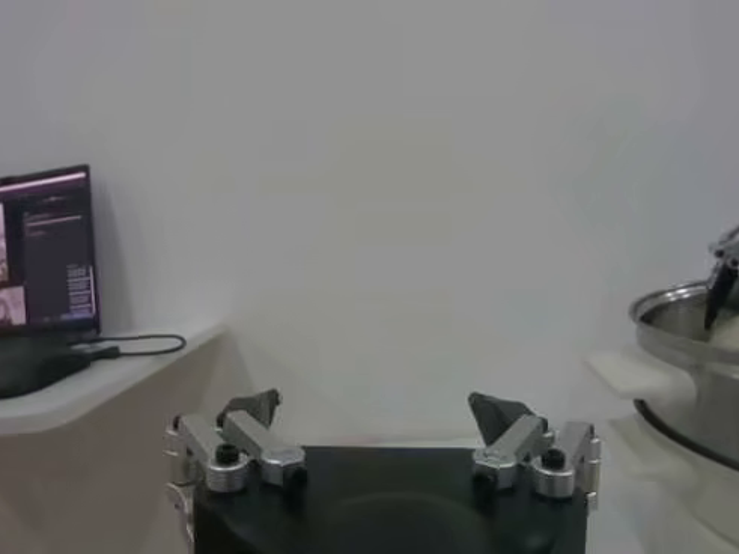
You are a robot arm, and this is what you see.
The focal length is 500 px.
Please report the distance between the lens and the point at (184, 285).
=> 28.7 inches.
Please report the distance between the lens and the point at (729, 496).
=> 12.3 inches.
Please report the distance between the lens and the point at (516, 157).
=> 25.6 inches.
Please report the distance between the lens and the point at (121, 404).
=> 30.0 inches.
